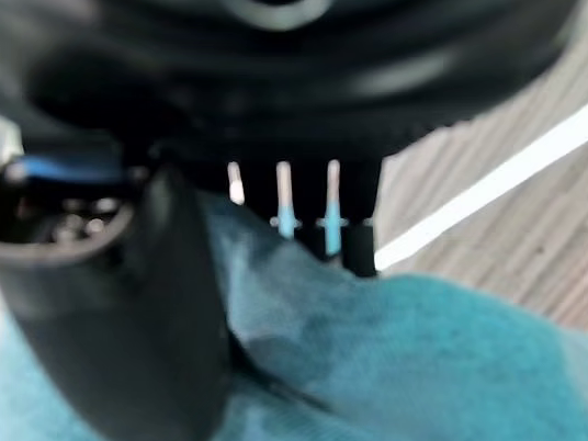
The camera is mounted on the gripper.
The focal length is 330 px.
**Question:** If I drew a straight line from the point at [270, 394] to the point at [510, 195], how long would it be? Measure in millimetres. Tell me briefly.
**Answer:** Just about 894 mm.

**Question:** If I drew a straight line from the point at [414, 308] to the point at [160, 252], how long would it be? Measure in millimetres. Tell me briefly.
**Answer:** 76 mm or so.

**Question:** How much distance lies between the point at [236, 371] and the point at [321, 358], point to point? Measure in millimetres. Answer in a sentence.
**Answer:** The distance is about 27 mm.

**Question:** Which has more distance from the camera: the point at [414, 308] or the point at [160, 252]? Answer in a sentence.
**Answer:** The point at [414, 308] is further away.

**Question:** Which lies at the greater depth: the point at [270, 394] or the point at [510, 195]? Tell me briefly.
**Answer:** the point at [510, 195]

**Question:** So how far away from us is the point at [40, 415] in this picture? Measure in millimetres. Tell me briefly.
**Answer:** Roughly 91 mm from the viewpoint.

